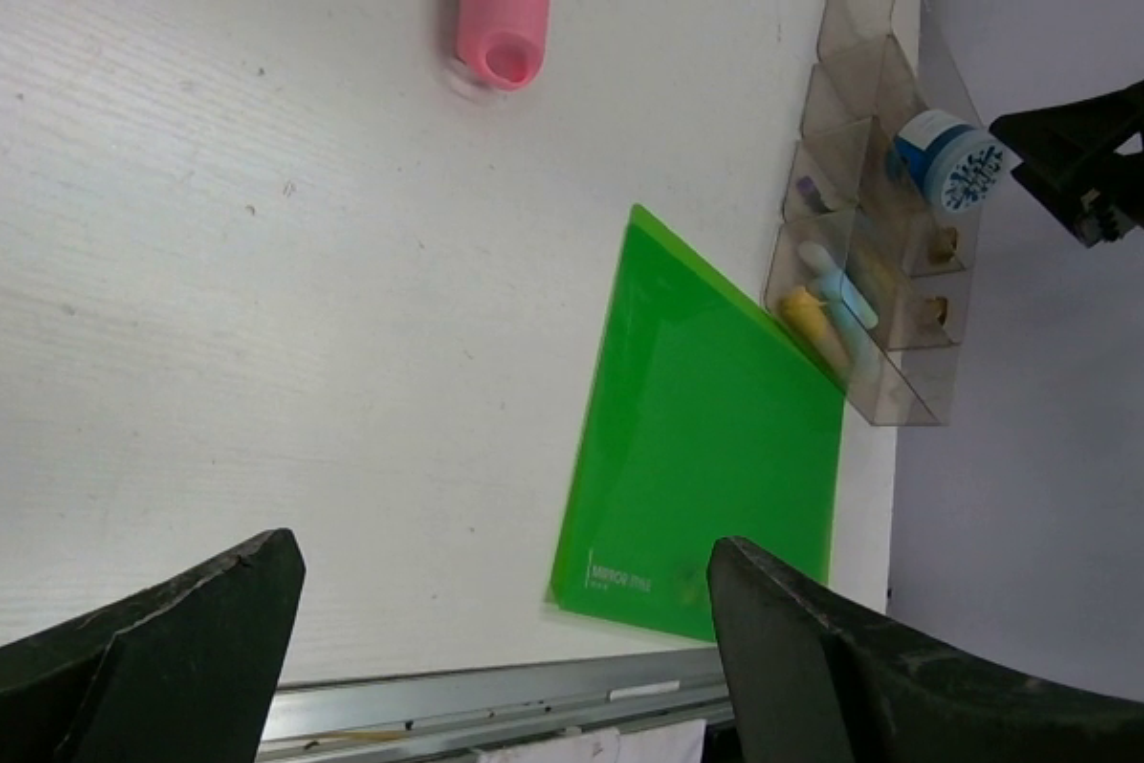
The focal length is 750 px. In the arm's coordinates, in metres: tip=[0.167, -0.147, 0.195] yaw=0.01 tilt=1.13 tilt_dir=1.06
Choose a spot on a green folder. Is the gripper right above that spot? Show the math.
Green folder: pixel (710, 440)
Spot straight below the gripper: (165, 517)
Gap right in the image ≈ 0.351 m
Gap up in the image ≈ 0.041 m
Image right, in the arm's axes = (cos(yaw), sin(yaw)) = (cos(0.01), sin(0.01)) = (1.000, 0.010)
Image up, in the arm's axes = (-sin(yaw), cos(yaw)) = (-0.010, 1.000)
Move = gap right * image right + gap up * image up = 0.351 * (1.000, 0.010) + 0.041 * (-0.010, 1.000) = (0.351, 0.045) m
Goal = tip + move = (0.167, -0.147) + (0.351, 0.045) = (0.518, -0.102) m
Length of the move = sqrt(0.351^2 + 0.045^2) = 0.354 m
Lined up (within 0.02 m)? 0.354 >= 0.02, so no
